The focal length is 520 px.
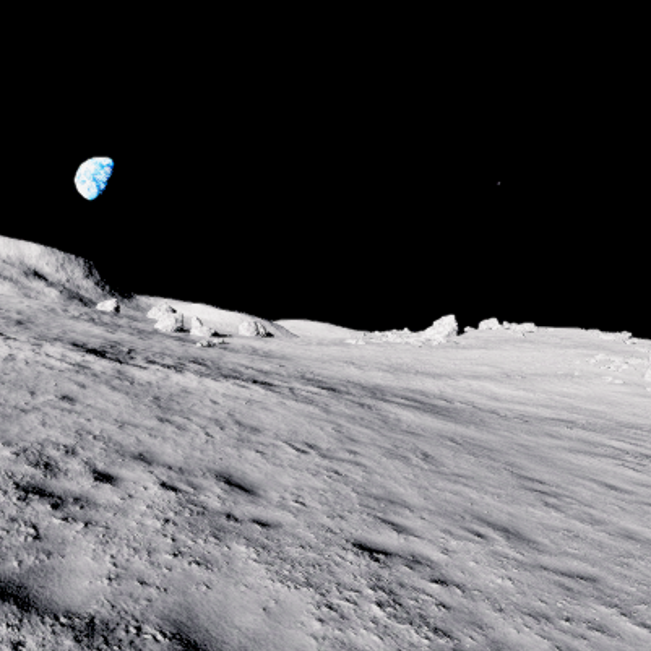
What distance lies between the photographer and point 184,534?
18.8 feet

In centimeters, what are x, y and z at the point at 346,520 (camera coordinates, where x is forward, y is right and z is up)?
(731, 26, -269)

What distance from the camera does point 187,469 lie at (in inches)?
316

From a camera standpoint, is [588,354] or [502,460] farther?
[588,354]

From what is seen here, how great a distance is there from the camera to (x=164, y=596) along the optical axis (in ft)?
14.7

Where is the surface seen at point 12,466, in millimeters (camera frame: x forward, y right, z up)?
(6621, -4155, -1879)

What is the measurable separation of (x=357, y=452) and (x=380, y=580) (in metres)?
5.87

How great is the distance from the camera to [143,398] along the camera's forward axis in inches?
508

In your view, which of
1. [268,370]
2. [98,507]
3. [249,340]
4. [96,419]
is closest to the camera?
[98,507]

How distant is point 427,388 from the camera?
30.3 m

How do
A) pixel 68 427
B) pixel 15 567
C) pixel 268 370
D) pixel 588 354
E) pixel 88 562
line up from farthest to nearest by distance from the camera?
pixel 588 354 → pixel 268 370 → pixel 68 427 → pixel 88 562 → pixel 15 567

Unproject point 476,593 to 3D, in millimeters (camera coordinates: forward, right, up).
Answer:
(5909, 1613, -2919)

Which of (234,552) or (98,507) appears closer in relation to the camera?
(234,552)

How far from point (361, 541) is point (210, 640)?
297 cm

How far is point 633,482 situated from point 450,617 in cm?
1061

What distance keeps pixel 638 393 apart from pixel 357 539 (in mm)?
34081

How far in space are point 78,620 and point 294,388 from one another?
16.8 meters

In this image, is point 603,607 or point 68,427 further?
point 68,427

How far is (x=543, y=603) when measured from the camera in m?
6.02

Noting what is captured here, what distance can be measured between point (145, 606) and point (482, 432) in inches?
584

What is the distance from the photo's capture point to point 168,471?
305 inches

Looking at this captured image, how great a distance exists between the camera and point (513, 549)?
7533 mm

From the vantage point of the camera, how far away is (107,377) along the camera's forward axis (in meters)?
15.1
